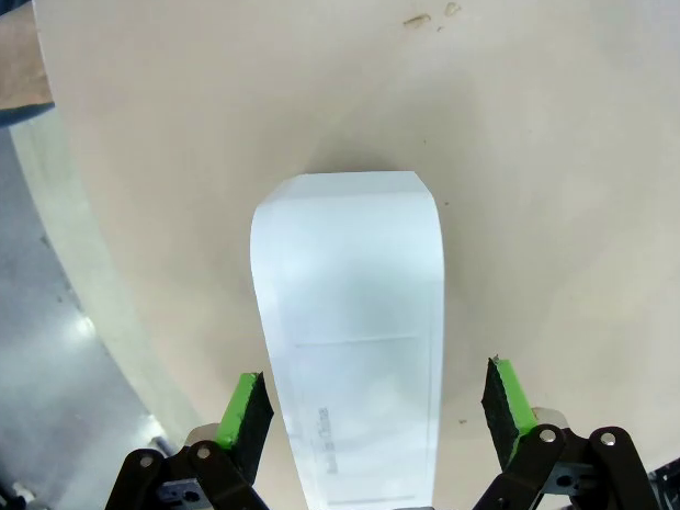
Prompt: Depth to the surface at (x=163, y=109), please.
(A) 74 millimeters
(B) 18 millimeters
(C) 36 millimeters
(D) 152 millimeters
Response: (D) 152 millimeters

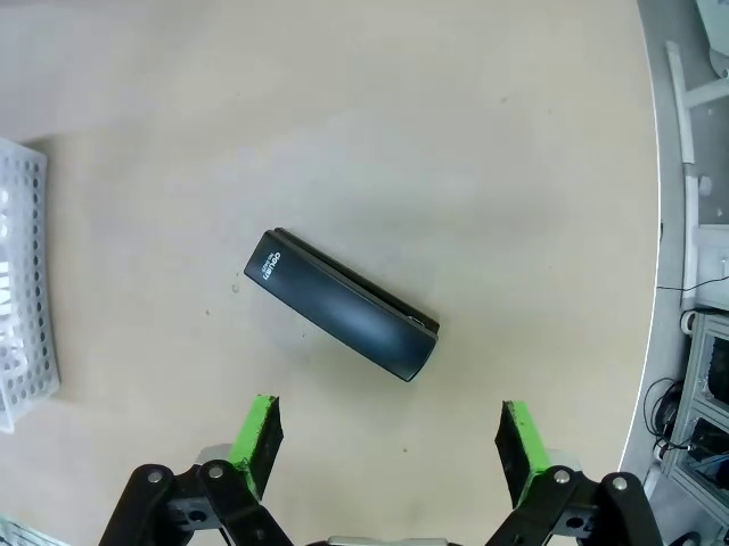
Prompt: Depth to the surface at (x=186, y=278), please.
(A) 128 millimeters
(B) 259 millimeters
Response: (B) 259 millimeters

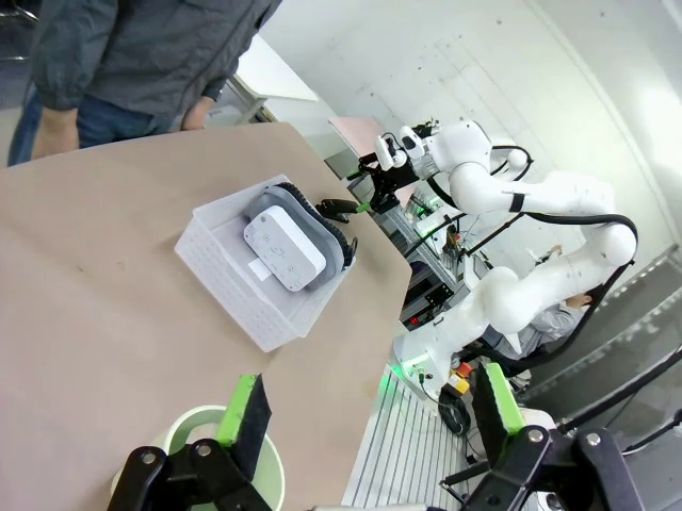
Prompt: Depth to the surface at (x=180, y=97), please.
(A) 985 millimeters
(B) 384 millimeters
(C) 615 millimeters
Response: (C) 615 millimeters

